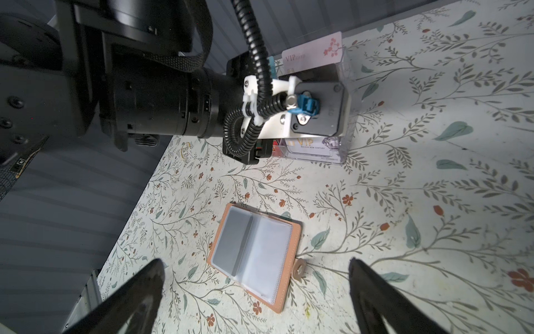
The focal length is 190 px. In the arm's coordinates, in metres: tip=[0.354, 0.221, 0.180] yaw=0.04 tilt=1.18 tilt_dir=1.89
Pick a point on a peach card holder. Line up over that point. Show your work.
Peach card holder: pixel (291, 249)
Where the gripper would land: (341, 289)
Error right in the image ≈ -0.050 m
Error up in the image ≈ 0.045 m
Image right, in the arm's axes = (cos(yaw), sin(yaw)) = (cos(0.04), sin(0.04)) = (0.999, 0.040)
Image up, in the arm's axes = (-sin(yaw), cos(yaw)) = (-0.040, 0.999)
Move = error right × image right + error up × image up = -0.050 × (0.999, 0.040) + 0.045 × (-0.040, 0.999) = (-0.052, 0.043) m
Goal = tip + move = (0.354, 0.221) + (-0.052, 0.043) = (0.302, 0.264) m
Length of the move = √((-0.052)² + 0.043²) = 0.067 m
Lined up to begin with (within 0.02 m)? 0.067 ≥ 0.02, so no
